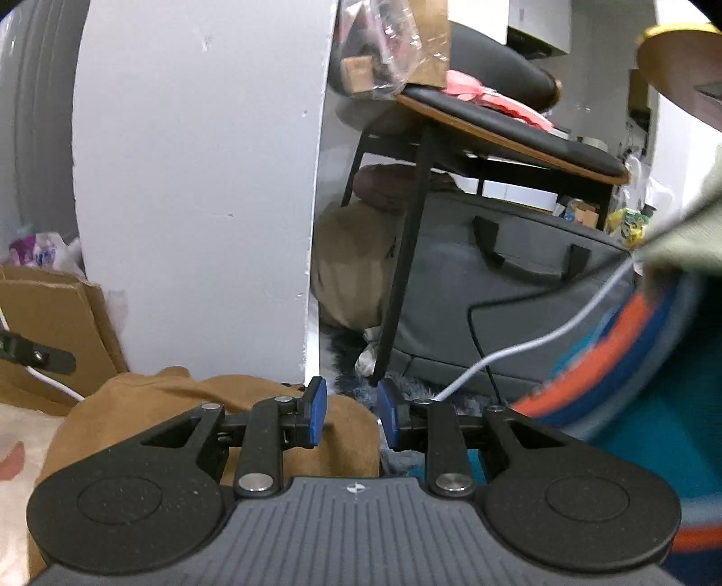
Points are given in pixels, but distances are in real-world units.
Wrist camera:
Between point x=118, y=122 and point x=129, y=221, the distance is 9.1 centimetres.
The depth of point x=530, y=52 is 185.3 centimetres.
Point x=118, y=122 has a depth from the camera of 19.7 centimetres.
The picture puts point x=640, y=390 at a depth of 8.1 centimetres.
